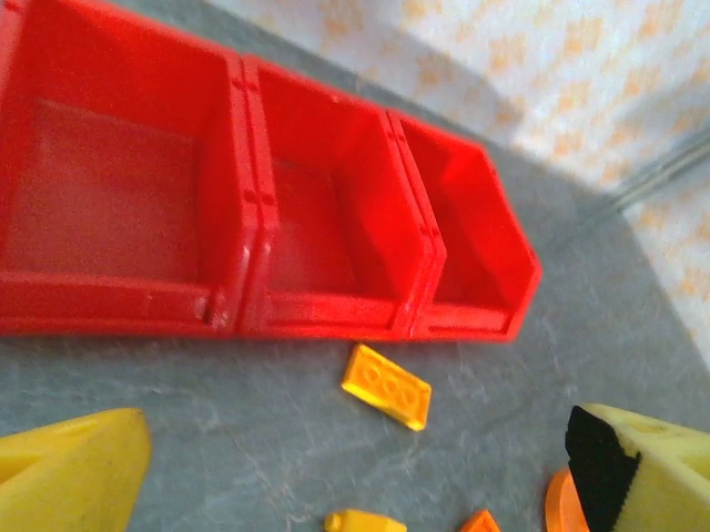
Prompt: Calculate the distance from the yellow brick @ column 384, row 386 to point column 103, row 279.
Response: 18.2 cm

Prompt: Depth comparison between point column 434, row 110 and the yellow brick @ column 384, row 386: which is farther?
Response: point column 434, row 110

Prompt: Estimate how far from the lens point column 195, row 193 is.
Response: 30.1 cm

